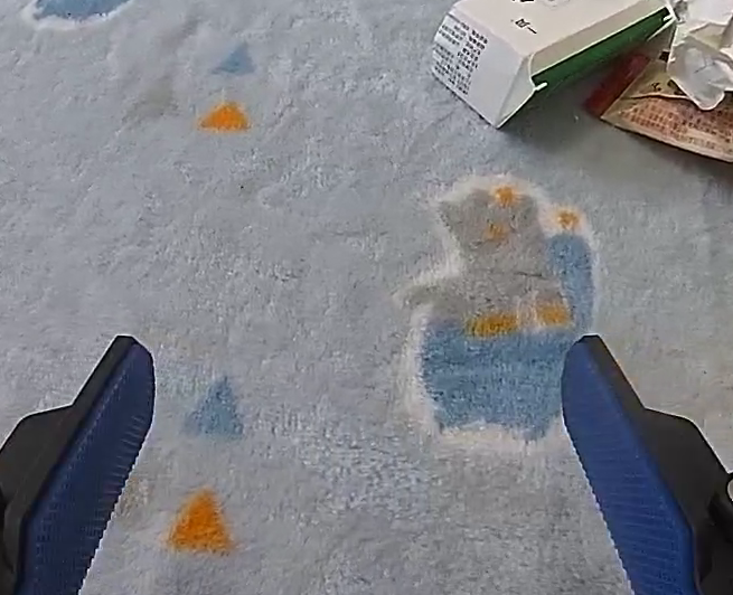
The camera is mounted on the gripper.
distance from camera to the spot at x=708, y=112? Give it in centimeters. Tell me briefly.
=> Close to 21.1 centimeters.
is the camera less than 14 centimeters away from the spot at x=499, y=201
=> no
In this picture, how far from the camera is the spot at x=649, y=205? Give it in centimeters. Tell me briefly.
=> 21.0 centimeters or so.
